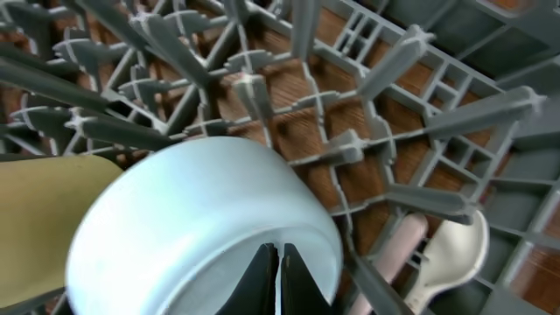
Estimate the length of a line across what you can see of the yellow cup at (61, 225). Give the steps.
Real span ≈ 6.6 cm
Edge pixels: (61, 157), (61, 286)
Apparent span = 286 − 157 = 129 px
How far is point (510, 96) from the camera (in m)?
0.122
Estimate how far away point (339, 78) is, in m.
0.207
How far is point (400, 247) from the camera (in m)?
0.160
